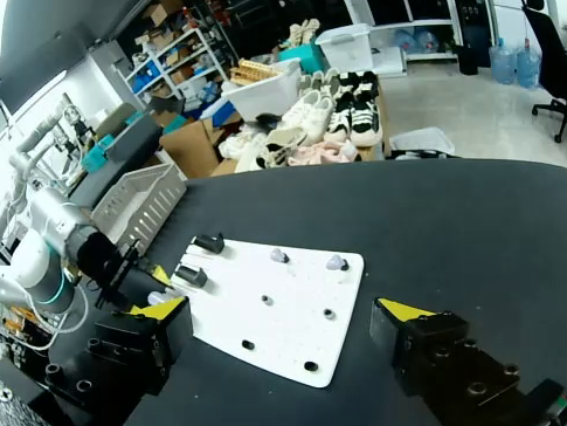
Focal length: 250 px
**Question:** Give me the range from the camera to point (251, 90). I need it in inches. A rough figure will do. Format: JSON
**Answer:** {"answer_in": 45}

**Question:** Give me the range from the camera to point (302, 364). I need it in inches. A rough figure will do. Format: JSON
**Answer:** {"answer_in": 9}

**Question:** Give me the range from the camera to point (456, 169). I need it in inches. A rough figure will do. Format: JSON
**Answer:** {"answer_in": 12}

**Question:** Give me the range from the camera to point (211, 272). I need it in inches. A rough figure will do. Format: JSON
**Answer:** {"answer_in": 14}

